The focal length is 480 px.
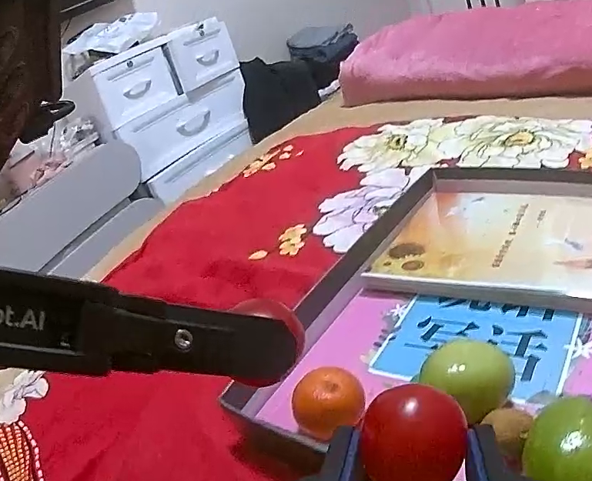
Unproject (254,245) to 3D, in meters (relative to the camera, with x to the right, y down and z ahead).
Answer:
(-0.041, 0.005, 0.467)

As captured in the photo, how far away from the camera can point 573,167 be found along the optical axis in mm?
396

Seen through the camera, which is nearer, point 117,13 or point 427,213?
point 427,213

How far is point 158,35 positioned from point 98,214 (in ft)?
2.133

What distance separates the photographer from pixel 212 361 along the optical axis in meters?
0.128

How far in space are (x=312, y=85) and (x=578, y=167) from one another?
1.547 m

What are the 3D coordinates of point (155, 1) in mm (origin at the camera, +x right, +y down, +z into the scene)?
(-650, -1020, 1789)

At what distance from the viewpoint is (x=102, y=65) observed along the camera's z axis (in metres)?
1.316

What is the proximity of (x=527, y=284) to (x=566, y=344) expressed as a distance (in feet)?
0.168

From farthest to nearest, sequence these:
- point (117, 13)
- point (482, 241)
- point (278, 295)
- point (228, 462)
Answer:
point (117, 13) > point (278, 295) > point (482, 241) > point (228, 462)

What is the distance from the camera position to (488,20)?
797 millimetres

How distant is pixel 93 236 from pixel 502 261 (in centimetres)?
120.8

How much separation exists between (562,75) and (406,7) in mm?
2996

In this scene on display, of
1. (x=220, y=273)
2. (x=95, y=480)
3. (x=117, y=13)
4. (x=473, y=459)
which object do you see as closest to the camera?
(x=473, y=459)

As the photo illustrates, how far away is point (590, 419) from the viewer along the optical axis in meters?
0.145

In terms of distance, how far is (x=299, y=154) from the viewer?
67.5cm

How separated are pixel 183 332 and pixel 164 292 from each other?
1.149 feet

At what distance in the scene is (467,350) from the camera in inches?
8.24

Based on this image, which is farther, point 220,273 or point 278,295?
point 220,273

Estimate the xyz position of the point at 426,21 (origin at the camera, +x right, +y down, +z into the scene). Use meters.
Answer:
(0.244, -0.469, 0.895)

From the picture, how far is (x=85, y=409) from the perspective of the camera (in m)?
0.350

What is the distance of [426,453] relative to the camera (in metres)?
0.099

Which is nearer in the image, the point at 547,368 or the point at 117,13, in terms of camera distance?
the point at 547,368
